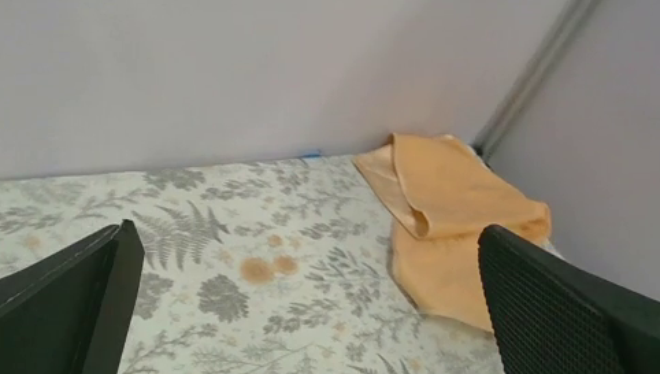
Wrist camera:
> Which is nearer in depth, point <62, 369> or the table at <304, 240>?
point <62, 369>
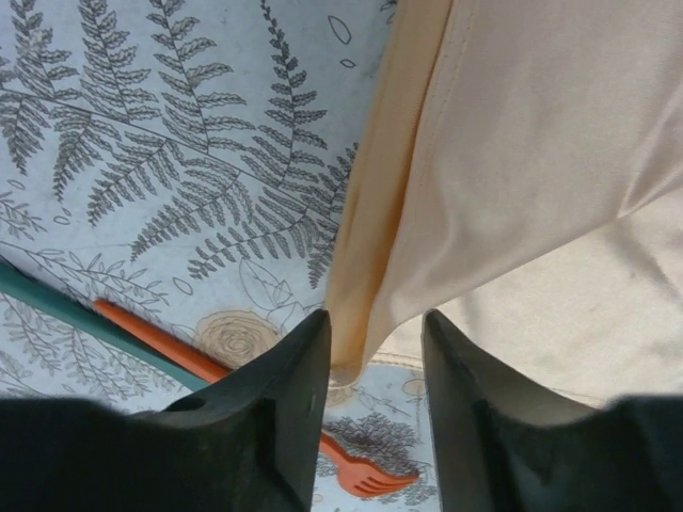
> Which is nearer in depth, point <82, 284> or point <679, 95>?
point <679, 95>
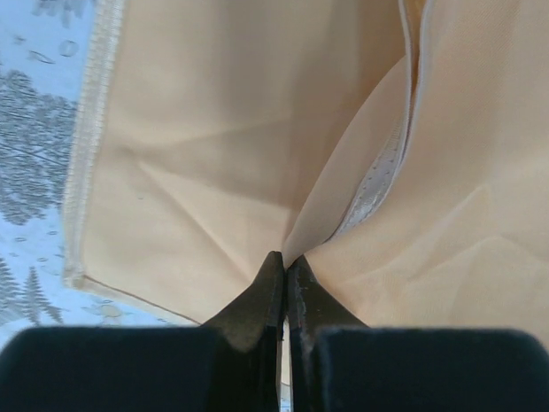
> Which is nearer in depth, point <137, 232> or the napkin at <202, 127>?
the napkin at <202, 127>
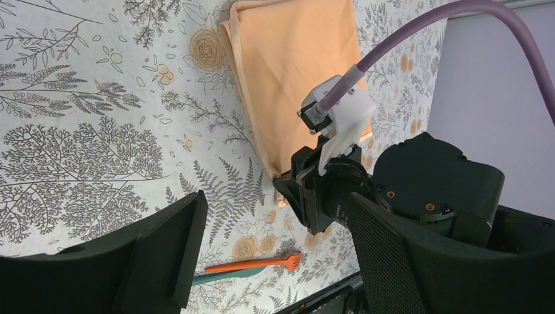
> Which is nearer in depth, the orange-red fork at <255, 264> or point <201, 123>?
point <201, 123>
